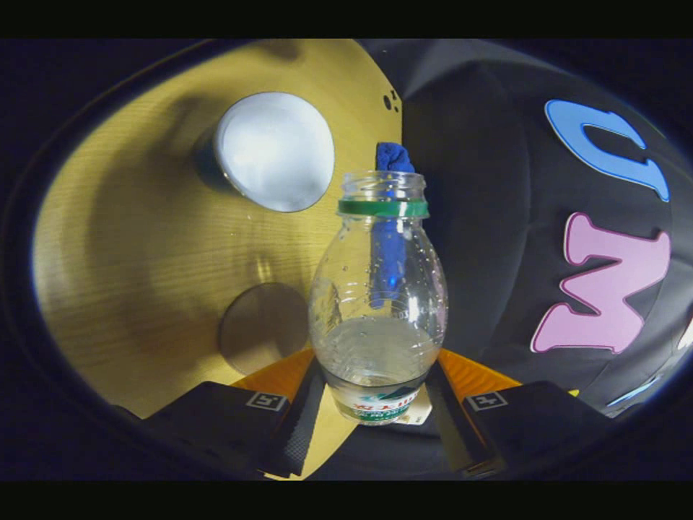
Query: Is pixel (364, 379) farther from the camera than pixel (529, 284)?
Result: no
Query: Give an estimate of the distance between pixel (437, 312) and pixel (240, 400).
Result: ~100 millimetres
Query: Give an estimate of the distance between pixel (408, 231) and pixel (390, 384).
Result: ~83 millimetres
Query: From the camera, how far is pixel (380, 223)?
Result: ~85 millimetres
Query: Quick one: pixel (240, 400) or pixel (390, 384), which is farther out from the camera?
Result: pixel (390, 384)
